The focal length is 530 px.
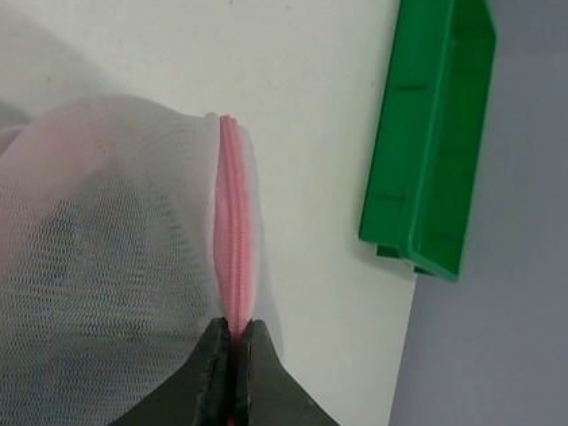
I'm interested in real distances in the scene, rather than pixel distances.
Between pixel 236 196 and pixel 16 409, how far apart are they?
0.087m

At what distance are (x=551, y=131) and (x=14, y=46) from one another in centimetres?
76.1

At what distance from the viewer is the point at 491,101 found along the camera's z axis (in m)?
0.847

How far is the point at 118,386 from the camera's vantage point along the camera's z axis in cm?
14.6

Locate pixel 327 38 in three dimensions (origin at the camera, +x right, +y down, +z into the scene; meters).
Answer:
(0.038, -0.154, 0.475)

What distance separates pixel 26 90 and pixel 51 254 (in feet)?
0.364

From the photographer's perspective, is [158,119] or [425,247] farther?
[425,247]

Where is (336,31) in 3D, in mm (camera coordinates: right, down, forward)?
(48, -164, 489)

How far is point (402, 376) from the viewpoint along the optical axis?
0.788 metres

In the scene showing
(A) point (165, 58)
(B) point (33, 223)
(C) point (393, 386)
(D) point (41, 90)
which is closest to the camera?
(B) point (33, 223)

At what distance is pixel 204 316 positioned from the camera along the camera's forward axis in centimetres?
15.4

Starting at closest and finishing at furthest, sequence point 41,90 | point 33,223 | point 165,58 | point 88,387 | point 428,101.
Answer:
point 88,387 < point 33,223 < point 41,90 < point 165,58 < point 428,101

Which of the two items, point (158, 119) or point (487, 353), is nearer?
point (158, 119)

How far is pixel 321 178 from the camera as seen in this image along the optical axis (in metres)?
0.487

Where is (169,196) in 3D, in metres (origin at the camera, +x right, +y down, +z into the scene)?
(-0.037, -0.005, 0.169)

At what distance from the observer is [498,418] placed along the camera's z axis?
2.338 feet

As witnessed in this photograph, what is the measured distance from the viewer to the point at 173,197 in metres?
0.168

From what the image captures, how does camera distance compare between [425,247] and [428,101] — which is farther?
[425,247]

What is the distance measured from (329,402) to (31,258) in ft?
1.468

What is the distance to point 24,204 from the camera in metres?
0.169

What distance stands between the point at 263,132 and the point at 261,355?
30.2 centimetres

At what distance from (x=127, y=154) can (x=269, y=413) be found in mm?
120

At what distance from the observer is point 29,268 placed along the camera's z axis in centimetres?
15.9
